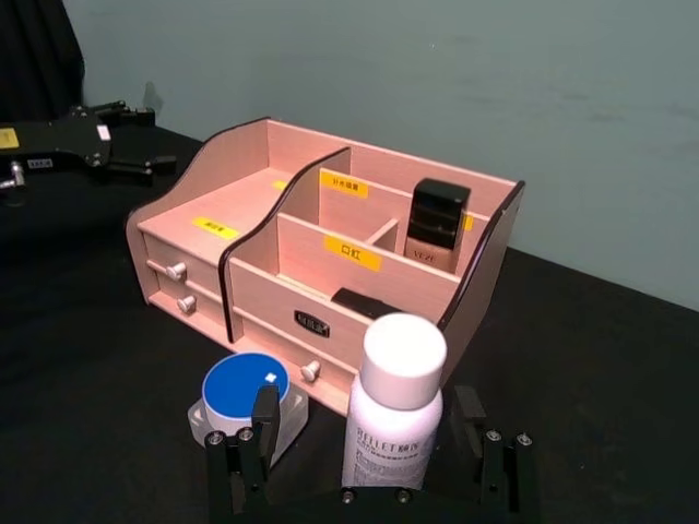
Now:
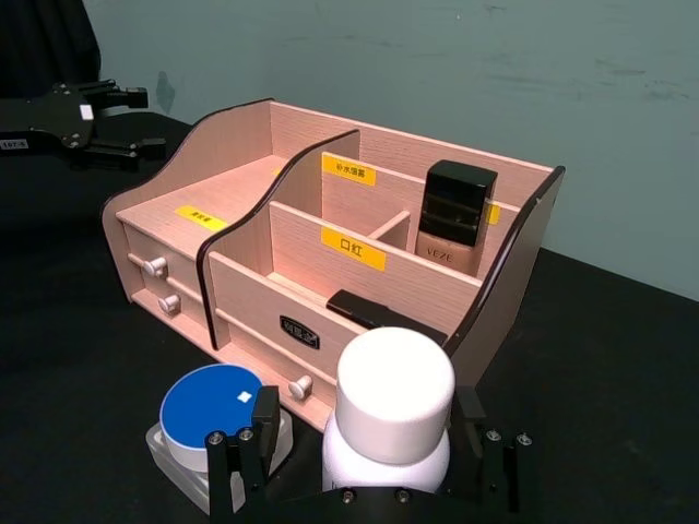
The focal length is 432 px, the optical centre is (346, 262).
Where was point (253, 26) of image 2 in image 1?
[242, 44]
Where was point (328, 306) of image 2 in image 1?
[332, 301]
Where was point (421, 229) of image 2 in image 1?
[408, 235]
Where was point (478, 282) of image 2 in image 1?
[458, 278]
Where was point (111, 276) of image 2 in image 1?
[126, 281]
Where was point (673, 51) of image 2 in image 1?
[611, 82]
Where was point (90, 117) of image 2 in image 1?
[107, 137]
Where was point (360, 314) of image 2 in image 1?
[361, 307]
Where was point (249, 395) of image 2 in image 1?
[274, 376]
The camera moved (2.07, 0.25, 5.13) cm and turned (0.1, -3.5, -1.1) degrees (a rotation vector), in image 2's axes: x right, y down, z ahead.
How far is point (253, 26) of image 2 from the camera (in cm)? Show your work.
Match in image 1: (242, 44)
Lens distortion: small
Corrected for the turn = (242, 44) rotated by (-0.1, 3.5, 1.1) degrees = (274, 46)
Parallax in x = 274 - 253 = 21 px
Pixels from centre = 274 - 346 = -72 px
Depth = (focal length * move right - pixels from centre * move ahead) / parallax = (432 * 2.07 - (-72) * 5.13) / 21 = (894.24 - (-369.36)) / 21 = 1263.6 / 21 = 60.2 cm
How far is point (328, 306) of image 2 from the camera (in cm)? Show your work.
Match in image 1: (332, 301)
Lens distortion: small
Corrected for the turn = (332, 301) rotated by (-0.1, 3.5, 1.1) degrees = (358, 302)
Parallax in x = 358 - 328 = 30 px
Pixels from centre = 358 - 346 = 12 px
Depth = (focal length * move right - pixels from centre * move ahead) / parallax = (432 * 2.07 - 12 * 5.13) / 30 = (894.24 - 61.56) / 30 = 832.68 / 30 = 27.8 cm
